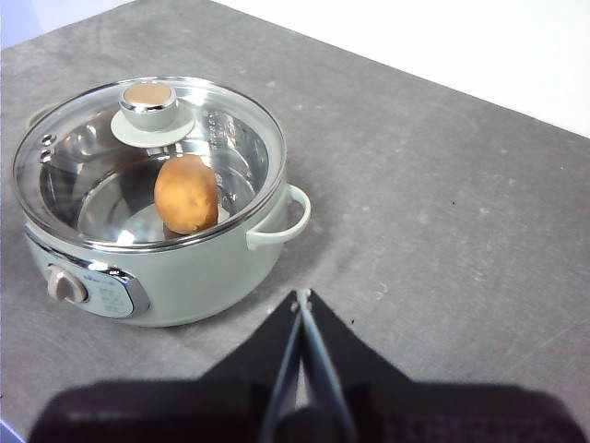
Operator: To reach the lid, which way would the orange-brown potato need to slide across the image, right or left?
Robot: left
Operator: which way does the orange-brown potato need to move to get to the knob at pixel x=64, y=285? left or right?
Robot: left
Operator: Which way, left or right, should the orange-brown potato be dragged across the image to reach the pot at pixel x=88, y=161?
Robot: left
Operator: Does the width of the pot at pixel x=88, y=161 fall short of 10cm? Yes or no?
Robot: no
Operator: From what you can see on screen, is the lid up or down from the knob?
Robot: up
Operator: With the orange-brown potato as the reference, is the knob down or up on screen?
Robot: down
